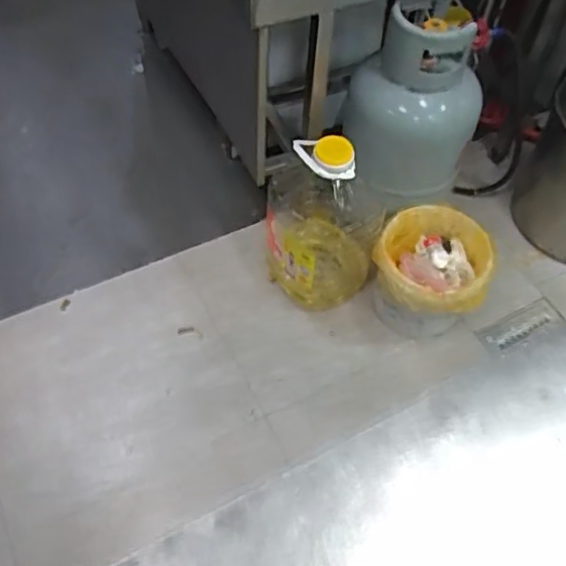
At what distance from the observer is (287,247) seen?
155.5cm

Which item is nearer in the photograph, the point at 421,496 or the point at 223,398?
the point at 421,496

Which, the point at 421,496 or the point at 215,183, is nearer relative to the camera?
the point at 421,496

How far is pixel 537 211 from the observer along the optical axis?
180.5 cm

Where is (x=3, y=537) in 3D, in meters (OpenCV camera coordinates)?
(-0.570, 0.519, 1.289)

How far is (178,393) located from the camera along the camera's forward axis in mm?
1552

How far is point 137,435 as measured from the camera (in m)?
1.489

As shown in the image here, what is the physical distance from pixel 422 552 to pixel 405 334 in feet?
3.790

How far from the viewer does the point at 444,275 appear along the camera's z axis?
58.92 inches

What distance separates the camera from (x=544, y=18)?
1887mm

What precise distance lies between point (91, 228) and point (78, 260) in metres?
0.114

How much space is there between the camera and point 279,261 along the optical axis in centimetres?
170.6

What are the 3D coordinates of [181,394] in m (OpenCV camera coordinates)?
(-0.253, 0.278, 1.554)

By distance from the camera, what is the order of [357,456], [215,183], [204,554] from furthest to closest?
1. [215,183]
2. [357,456]
3. [204,554]

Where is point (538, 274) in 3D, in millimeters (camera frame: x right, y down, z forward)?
(741, -24, 1798)

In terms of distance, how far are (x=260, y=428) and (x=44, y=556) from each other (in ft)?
1.787

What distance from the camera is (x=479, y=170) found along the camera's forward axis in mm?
2178

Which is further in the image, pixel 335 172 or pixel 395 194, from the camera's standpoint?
pixel 395 194

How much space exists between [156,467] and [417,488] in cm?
99.6

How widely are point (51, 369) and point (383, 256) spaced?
2.797 ft

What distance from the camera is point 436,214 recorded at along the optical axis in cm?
162.4

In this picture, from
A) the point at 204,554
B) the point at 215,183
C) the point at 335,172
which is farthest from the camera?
the point at 215,183

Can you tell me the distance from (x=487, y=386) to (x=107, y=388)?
108.3 cm
